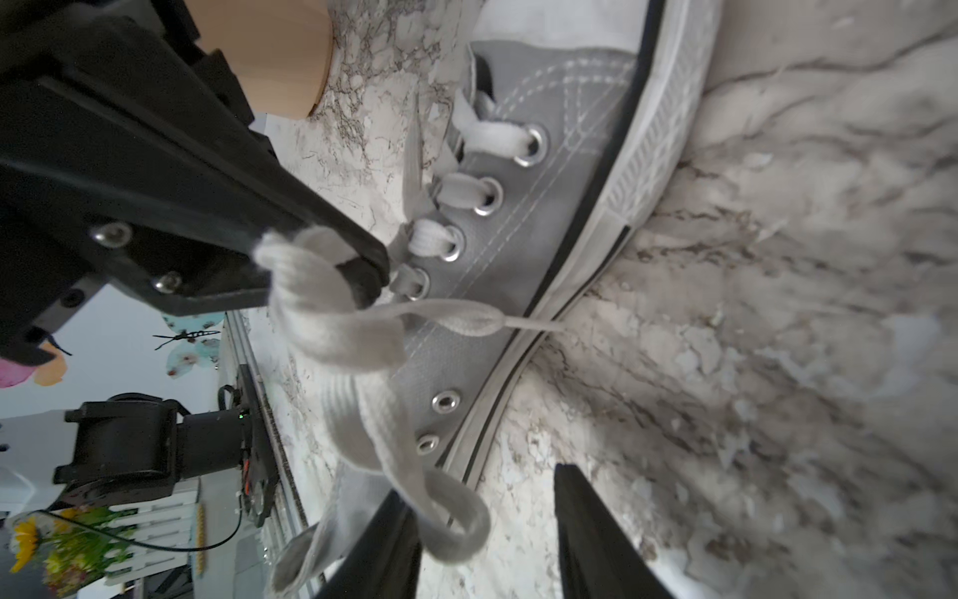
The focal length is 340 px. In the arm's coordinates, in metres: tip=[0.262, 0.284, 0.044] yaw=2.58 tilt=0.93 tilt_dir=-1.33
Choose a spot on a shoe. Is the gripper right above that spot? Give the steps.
Shoe: at (577, 96)
Spot straight below the gripper: (483, 488)
Offset right in the picture ~ 0.033 m
Offset up in the picture ~ 0.094 m
Picture right, in the arm's axes = (cos(yaw), sin(yaw)) = (cos(2.58), sin(2.58)) = (-0.846, 0.533)
Picture up, in the arm's axes = (-sin(yaw), cos(yaw)) = (-0.533, -0.846)
Move = offset right * picture right + offset up * picture up = 0.033 * (-0.846, 0.533) + 0.094 * (-0.533, -0.846) = (-0.078, -0.062) m
New position = tip + move = (0.262, 0.284) + (-0.078, -0.062) = (0.184, 0.222) m
Distance to move = sqrt((-0.078)**2 + (-0.062)**2) = 0.100 m
Lined up (within 0.02 m)? 0.100 >= 0.02, so no
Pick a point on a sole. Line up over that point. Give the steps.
Sole: at (660, 126)
Spot straight below the gripper: (483, 488)
Offset right in the picture ~ 0.046 m
Offset up in the picture ~ 0.089 m
Picture right, in the arm's axes = (cos(yaw), sin(yaw)) = (cos(2.58), sin(2.58)) = (-0.846, 0.533)
Picture up, in the arm's axes = (-sin(yaw), cos(yaw)) = (-0.533, -0.846)
Move = offset right * picture right + offset up * picture up = 0.046 * (-0.846, 0.533) + 0.089 * (-0.533, -0.846) = (-0.086, -0.051) m
New position = tip + move = (0.262, 0.284) + (-0.086, -0.051) = (0.176, 0.233) m
Distance to move = sqrt((-0.086)**2 + (-0.051)**2) = 0.100 m
Lined up already (within 0.02 m)? 0.100 >= 0.02, so no
